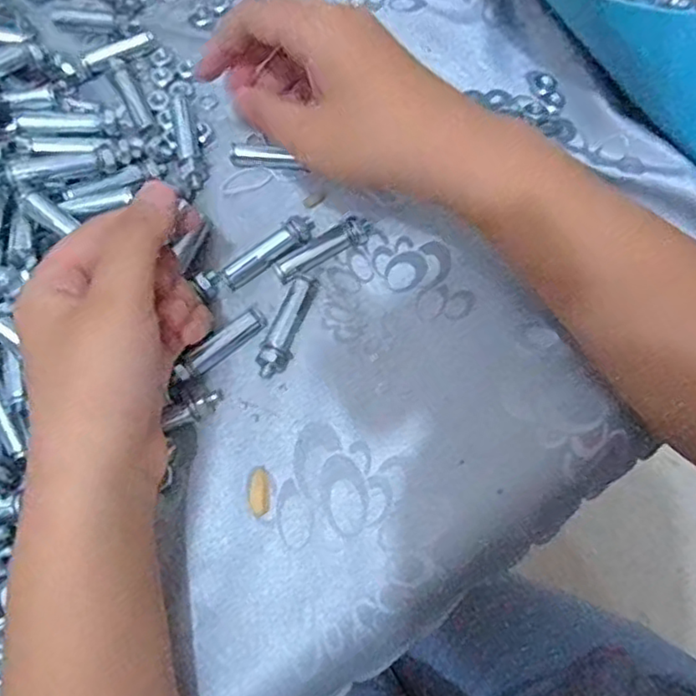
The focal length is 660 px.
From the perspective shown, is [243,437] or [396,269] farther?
[396,269]

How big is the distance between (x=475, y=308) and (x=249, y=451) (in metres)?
0.131

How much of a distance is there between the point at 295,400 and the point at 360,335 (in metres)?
0.045

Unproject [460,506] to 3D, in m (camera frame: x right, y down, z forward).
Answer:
(0.051, 0.072, 0.297)

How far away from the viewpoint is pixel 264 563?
0.287 metres

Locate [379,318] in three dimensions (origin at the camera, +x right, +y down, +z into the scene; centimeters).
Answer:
(1.6, -1.5, 32.8)

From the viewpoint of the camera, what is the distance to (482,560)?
295mm

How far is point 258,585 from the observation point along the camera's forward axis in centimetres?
28.4

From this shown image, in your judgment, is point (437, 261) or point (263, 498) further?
point (437, 261)

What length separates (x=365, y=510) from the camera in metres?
0.295

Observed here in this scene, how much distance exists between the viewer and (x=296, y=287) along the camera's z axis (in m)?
0.327

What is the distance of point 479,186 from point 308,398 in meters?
0.124

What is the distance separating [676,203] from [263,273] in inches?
8.39

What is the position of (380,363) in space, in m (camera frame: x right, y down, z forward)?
(0.016, 0.008, 0.318)

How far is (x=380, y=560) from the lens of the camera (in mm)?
288

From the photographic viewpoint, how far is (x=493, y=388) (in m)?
0.315

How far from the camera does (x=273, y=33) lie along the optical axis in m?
0.273

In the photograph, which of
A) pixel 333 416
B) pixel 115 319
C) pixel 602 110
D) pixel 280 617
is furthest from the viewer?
pixel 602 110

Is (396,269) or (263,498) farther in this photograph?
(396,269)

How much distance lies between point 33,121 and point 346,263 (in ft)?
0.586

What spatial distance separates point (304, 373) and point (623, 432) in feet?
0.503

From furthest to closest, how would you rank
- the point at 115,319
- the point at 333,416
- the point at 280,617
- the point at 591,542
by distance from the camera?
the point at 591,542 > the point at 333,416 > the point at 280,617 > the point at 115,319

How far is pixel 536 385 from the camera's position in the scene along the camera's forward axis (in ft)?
1.034
